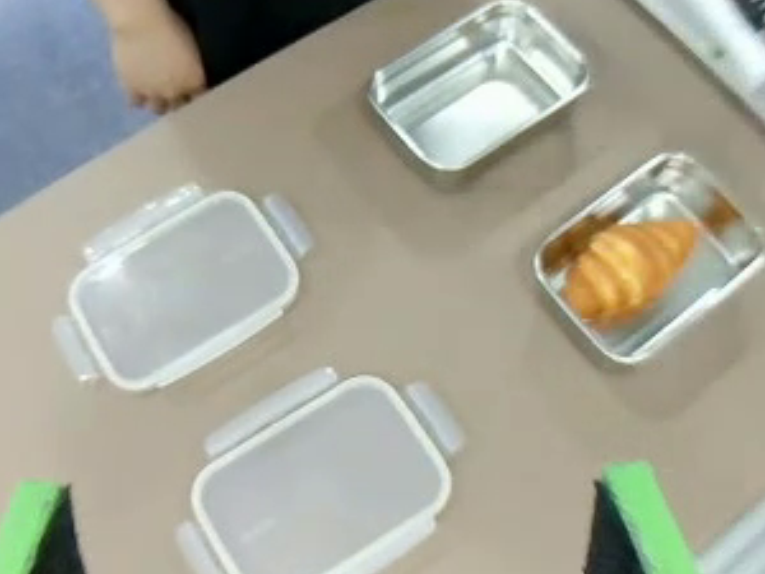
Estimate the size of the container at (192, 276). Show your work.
Physical size: about 23.7 cm
Opposite edges: (62, 353), (294, 214)
Size in the image = sqrt((294 - 62)^2 + (353 - 214)^2) = 270 px
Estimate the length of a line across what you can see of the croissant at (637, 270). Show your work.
Physical size: about 7.6 cm
Opposite edges: (599, 232), (662, 295)
Size in the image = sqrt((662 - 599)^2 + (295 - 232)^2) = 89 px
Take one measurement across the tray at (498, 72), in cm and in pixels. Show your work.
Physical size: about 12.1 cm
Opposite edges: (443, 30), (516, 138)
Size in the image = sqrt((516 - 443)^2 + (138 - 30)^2) = 130 px
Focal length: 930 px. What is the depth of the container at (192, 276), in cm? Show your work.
Depth = focal length * physical size / size in the image = 930 * 23.7 / 270 = 81.6 cm
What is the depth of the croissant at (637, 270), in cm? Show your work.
Depth = focal length * physical size / size in the image = 930 * 7.6 / 89 = 79.4 cm
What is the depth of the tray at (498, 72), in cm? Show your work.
Depth = focal length * physical size / size in the image = 930 * 12.1 / 130 = 86.6 cm
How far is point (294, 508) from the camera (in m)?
0.707
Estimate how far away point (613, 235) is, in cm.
75.1
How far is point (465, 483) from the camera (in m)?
0.708
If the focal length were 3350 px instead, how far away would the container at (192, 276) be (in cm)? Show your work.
Depth = focal length * physical size / size in the image = 3350 * 23.7 / 270 = 294.1 cm
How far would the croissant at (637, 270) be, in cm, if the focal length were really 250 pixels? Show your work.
Depth = focal length * physical size / size in the image = 250 * 7.6 / 89 = 21.3 cm
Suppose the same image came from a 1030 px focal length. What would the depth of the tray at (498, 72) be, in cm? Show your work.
Depth = focal length * physical size / size in the image = 1030 * 12.1 / 130 = 95.9 cm
